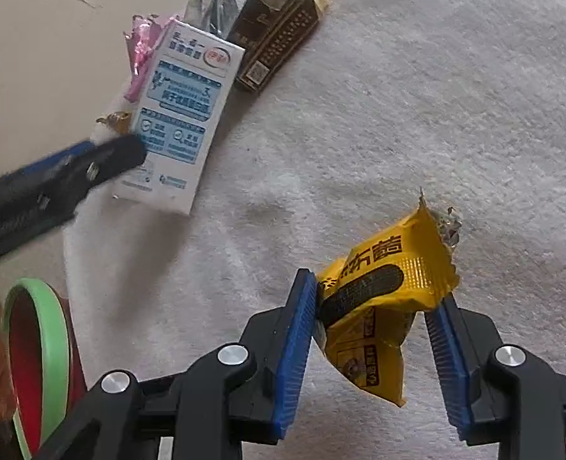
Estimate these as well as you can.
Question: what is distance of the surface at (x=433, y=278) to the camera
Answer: about 8.8 centimeters

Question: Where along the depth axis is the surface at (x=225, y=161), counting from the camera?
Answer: about 24.9 centimeters

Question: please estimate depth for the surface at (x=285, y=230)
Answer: about 20.3 centimeters

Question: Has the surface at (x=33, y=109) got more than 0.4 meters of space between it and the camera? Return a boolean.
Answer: true

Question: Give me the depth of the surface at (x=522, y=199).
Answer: about 13.2 centimeters

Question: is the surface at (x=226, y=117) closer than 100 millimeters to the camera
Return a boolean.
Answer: false

